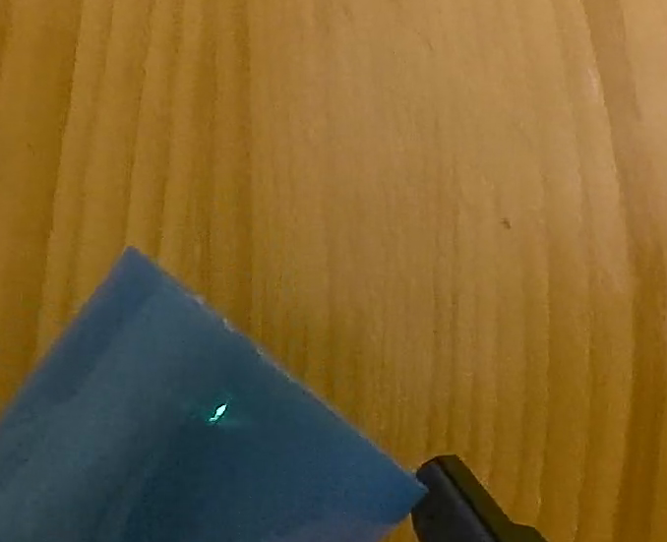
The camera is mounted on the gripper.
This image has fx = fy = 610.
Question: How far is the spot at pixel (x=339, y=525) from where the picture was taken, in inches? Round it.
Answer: Its depth is about 3 inches.

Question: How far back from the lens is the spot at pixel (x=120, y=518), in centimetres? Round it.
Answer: Looks like 8 centimetres.

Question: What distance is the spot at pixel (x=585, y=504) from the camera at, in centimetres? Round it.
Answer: About 15 centimetres from the camera.

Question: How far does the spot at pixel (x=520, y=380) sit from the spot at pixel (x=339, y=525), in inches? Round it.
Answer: Around 3 inches.

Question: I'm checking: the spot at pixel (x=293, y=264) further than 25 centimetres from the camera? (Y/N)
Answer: N.

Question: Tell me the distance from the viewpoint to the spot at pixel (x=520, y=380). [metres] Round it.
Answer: I'd estimate 0.15 metres.

